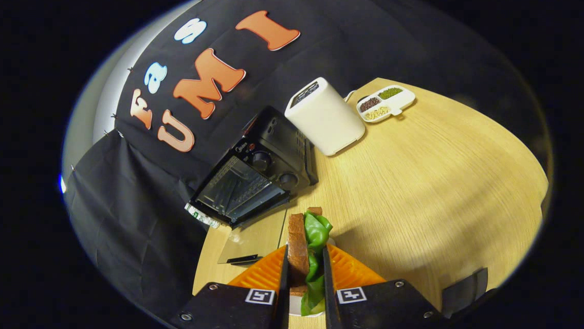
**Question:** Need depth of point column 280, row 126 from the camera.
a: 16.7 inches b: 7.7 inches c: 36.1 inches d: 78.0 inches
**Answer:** a

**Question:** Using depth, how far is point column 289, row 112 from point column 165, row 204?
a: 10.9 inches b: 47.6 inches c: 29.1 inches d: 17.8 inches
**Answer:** b

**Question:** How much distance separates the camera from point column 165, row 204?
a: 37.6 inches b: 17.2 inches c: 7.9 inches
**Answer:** a

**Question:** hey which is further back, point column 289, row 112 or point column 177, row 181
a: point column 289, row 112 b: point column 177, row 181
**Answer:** b

